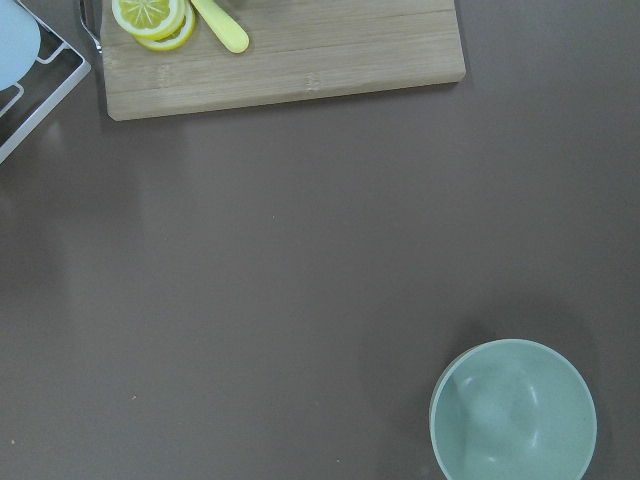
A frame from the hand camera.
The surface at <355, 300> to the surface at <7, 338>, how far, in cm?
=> 31.0 centimeters.
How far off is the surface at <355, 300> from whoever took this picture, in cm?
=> 42.4 centimeters.
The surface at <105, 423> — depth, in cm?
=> 40.6 centimeters.
